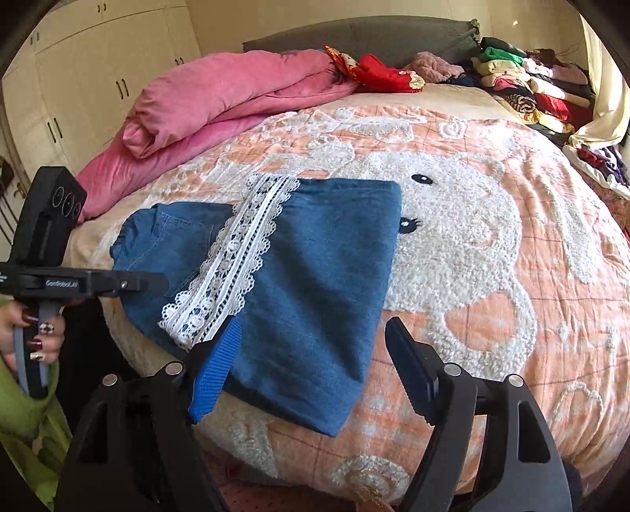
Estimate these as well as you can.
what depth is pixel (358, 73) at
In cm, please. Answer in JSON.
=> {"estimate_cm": 83.4}
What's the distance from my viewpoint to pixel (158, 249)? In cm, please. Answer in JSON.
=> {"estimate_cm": 25.3}
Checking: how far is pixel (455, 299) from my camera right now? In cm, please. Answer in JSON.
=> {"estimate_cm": 16.2}
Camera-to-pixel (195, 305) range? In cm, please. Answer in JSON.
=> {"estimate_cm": 19.0}
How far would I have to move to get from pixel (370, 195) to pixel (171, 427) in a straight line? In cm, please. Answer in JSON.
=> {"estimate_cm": 22.7}
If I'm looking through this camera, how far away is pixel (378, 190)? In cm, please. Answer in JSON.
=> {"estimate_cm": 22.4}
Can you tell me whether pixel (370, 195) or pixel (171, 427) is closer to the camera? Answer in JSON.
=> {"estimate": "pixel (171, 427)"}
